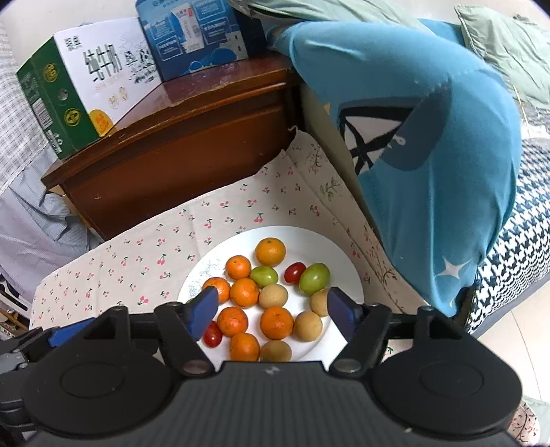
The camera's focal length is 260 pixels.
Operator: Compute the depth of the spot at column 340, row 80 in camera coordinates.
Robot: around 185 mm
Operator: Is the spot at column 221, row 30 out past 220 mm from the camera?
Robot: yep
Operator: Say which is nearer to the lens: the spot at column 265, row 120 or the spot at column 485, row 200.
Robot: the spot at column 485, row 200
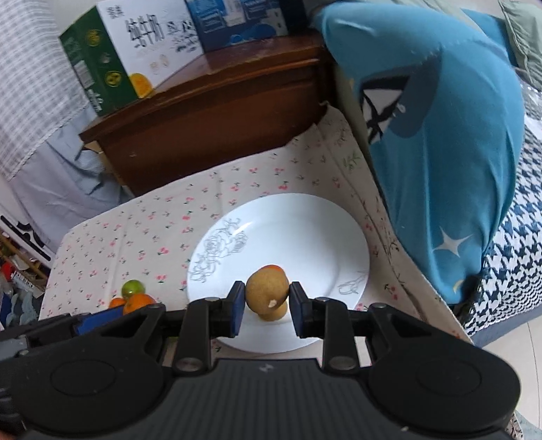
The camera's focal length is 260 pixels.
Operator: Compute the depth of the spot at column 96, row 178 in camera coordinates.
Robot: around 639 mm
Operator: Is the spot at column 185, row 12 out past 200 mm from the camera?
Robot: yep
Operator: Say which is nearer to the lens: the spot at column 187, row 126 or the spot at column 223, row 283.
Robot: the spot at column 223, row 283
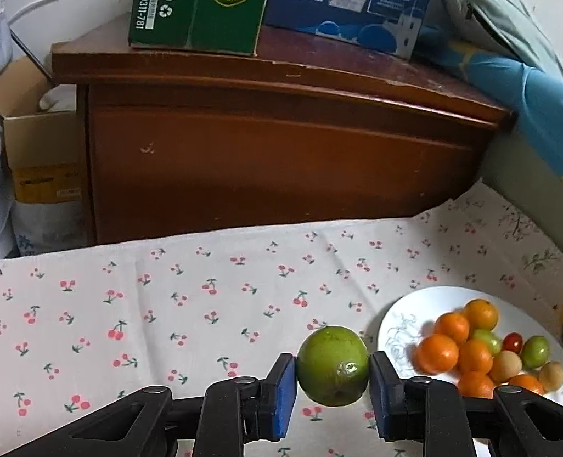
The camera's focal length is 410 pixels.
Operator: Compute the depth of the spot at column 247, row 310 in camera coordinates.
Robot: around 325 mm
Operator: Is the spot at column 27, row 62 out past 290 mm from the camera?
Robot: yep
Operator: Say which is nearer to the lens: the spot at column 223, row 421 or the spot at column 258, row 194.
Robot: the spot at column 223, row 421
